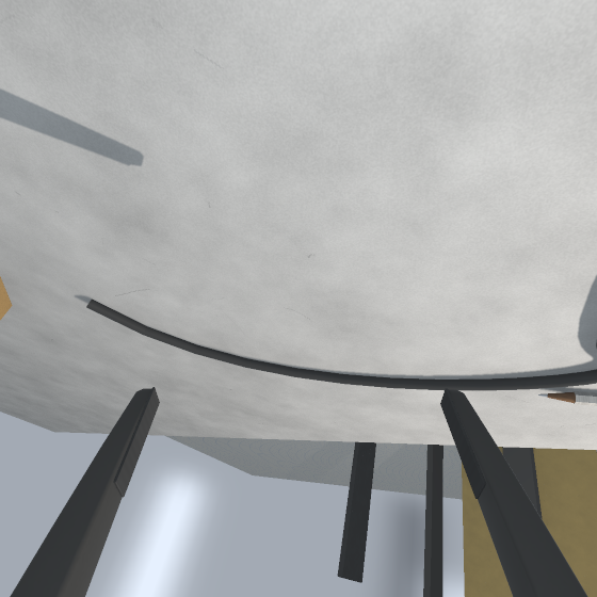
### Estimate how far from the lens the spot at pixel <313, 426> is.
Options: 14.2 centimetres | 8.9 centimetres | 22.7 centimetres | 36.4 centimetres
36.4 centimetres

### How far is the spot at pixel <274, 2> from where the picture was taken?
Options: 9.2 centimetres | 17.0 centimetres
9.2 centimetres

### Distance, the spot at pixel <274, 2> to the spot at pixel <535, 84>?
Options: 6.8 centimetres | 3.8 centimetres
6.8 centimetres

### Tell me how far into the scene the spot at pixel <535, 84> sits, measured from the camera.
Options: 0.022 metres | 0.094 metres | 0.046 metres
0.094 metres

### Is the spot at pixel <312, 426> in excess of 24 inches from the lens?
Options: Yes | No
No

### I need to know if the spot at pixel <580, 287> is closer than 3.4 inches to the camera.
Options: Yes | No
No

